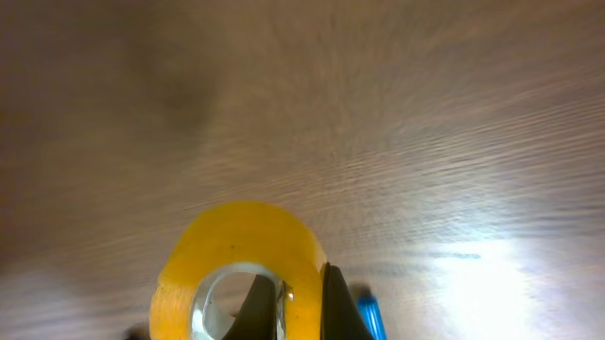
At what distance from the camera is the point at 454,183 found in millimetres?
185

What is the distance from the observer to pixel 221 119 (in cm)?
18.3

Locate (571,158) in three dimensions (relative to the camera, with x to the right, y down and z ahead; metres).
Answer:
(0.158, -0.006, 0.177)

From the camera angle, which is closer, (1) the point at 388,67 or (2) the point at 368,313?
(1) the point at 388,67

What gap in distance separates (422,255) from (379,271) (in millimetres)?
29

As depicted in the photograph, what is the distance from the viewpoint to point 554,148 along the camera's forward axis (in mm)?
176

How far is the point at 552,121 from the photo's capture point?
172 mm

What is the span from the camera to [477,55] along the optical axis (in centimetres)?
16.6

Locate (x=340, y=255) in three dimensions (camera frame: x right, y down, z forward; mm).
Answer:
(27, 57, 201)

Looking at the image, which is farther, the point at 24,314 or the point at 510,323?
the point at 24,314

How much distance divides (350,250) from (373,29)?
0.439 ft

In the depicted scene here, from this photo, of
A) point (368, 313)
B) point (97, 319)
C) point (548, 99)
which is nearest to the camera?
point (548, 99)

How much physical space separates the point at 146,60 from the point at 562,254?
0.281m

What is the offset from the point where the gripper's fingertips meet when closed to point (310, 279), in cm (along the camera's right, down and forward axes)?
(0.3, -0.5, -1.3)

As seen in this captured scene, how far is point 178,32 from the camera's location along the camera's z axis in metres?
0.172

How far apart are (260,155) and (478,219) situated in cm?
14.1

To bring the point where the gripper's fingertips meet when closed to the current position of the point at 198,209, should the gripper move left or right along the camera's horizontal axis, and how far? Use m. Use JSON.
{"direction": "left", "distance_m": 0.065}

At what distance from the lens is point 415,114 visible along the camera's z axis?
0.176 meters

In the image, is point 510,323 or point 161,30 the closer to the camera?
point 161,30

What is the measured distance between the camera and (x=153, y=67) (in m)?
0.178

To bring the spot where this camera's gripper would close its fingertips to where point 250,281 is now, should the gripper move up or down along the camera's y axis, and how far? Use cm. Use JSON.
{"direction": "down", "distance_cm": 4.3}

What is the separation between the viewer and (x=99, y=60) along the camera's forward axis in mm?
179

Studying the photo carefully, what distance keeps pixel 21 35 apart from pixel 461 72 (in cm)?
25.4

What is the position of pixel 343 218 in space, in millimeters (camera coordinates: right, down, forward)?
(28, 32, 195)

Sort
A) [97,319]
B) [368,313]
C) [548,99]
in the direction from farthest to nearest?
1. [97,319]
2. [368,313]
3. [548,99]

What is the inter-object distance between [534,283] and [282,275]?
20.3 cm

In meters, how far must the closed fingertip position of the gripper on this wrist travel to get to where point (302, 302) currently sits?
0.014
